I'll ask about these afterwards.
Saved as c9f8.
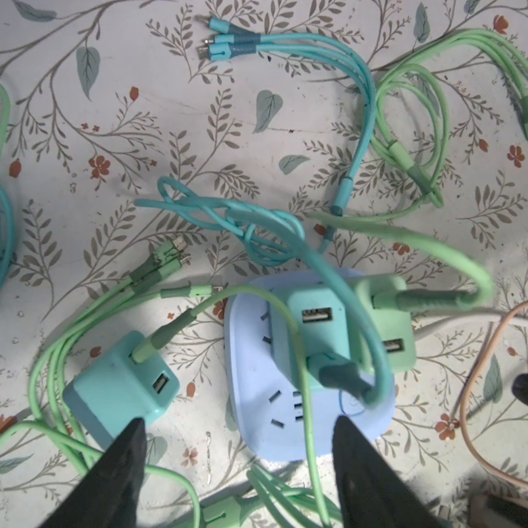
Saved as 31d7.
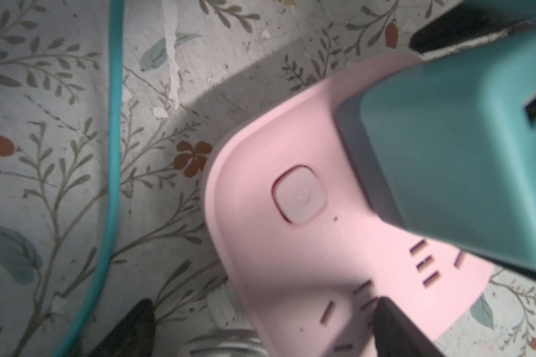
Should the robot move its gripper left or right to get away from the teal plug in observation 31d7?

left

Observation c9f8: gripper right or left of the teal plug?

right

